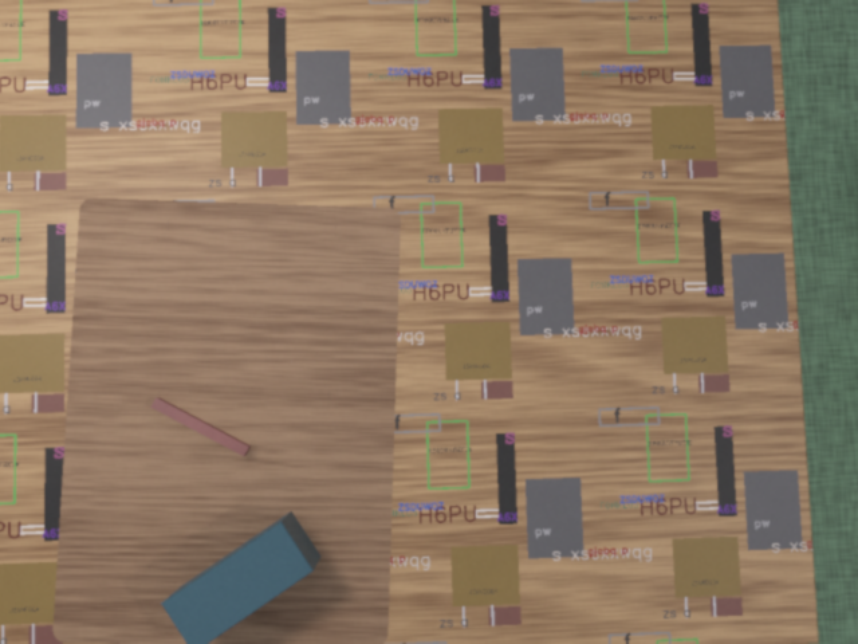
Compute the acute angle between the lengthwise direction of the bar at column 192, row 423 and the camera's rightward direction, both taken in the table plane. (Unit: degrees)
approx. 28°
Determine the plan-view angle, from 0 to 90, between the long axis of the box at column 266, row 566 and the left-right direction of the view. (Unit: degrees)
approx. 34°
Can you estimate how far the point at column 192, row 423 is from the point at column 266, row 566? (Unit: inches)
approx. 5.9 in
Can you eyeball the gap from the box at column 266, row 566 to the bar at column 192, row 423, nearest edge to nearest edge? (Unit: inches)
approx. 2.6 in
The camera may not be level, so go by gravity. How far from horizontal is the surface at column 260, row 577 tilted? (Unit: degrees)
approx. 0°
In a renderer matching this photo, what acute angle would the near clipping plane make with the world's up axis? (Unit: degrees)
approx. 85°
